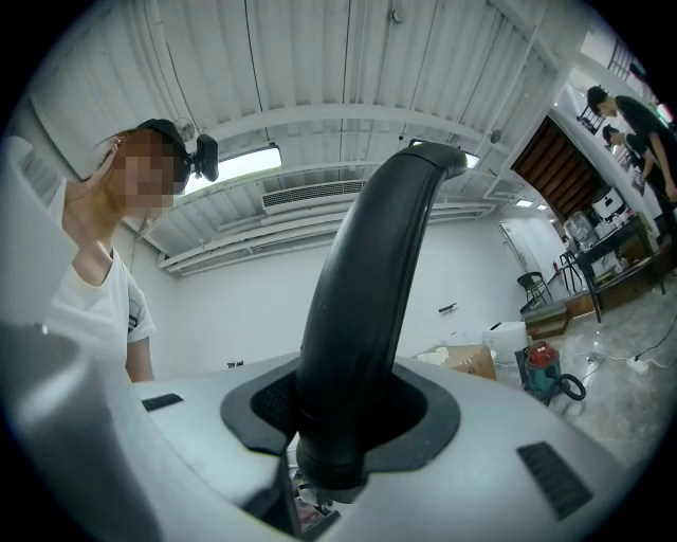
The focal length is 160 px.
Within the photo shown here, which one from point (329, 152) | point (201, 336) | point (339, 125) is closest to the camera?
point (339, 125)

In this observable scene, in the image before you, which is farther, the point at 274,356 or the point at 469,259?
the point at 469,259

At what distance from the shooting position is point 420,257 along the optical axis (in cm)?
239.9

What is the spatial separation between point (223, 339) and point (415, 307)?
261.2 centimetres

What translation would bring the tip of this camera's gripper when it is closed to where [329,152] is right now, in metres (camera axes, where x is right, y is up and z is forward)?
(-0.114, 1.357, 1.392)

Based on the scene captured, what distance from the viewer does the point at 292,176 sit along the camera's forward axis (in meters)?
1.650

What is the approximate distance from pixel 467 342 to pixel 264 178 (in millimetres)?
3130

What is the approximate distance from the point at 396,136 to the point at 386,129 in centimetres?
15.7

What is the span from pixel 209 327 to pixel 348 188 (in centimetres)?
257.4

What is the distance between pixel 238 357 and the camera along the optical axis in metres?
1.675

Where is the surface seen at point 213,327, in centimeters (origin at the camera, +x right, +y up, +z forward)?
(-173.4, -74.5, 177.8)

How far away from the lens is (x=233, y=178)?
1.234 metres

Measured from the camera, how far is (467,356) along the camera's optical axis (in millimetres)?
1043

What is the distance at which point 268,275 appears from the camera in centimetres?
213.8

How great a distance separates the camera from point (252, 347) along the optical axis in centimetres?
174.7

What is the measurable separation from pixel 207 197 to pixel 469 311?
3919 millimetres

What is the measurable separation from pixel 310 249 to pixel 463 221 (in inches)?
126.77

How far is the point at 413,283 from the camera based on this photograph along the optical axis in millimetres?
2215

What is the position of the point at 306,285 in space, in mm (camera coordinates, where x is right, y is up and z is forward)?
(-463, -167, 2122)

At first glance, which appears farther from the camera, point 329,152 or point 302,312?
point 302,312

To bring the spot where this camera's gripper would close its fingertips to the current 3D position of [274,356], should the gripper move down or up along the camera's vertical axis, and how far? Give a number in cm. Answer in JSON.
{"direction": "down", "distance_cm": 95.9}

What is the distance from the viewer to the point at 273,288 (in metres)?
2.074

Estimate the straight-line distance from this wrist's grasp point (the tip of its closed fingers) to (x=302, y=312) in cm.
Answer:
198.0

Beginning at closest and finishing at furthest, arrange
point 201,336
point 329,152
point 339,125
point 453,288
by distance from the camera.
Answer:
point 339,125 → point 329,152 → point 201,336 → point 453,288

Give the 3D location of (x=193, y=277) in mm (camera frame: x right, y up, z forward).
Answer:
(-2341, -78, 2007)

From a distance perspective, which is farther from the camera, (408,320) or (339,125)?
(408,320)

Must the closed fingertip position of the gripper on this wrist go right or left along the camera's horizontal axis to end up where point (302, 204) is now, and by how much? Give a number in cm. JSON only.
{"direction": "left", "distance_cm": 45.7}
